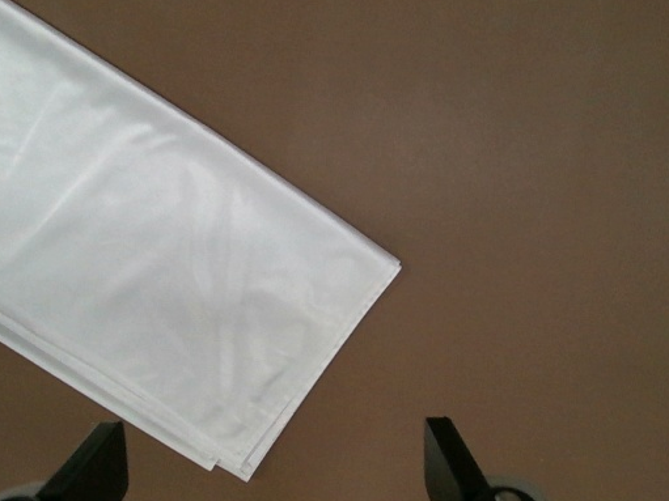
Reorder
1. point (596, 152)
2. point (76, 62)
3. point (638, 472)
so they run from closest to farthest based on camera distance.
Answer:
point (76, 62) < point (596, 152) < point (638, 472)

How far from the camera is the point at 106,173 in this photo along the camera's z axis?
582 mm

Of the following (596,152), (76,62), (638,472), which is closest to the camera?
(76,62)

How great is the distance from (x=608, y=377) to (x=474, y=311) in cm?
18.6

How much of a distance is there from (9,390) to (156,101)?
0.402m

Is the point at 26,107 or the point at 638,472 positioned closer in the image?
the point at 26,107

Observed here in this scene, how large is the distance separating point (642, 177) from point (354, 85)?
1.163 feet

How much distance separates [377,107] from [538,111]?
18.7 cm

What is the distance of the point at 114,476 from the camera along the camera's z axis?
0.141 metres

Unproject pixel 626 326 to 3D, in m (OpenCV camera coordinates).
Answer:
(0.352, 0.092, 0.627)

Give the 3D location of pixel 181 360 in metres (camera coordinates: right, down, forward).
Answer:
(-0.188, 0.134, 0.613)

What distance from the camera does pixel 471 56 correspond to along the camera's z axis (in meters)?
0.582

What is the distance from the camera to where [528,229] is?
23.98 inches

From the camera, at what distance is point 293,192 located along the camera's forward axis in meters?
0.589

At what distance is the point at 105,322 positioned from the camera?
1.983ft

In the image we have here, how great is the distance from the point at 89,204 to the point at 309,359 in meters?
0.322

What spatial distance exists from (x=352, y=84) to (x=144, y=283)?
1.118ft

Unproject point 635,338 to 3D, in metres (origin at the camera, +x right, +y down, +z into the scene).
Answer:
(0.364, 0.106, 0.630)

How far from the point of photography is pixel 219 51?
0.571m

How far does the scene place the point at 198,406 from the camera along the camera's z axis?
0.619 m

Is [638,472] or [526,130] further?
[638,472]

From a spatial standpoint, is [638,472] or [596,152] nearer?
[596,152]

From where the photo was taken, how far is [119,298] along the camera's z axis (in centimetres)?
60.2
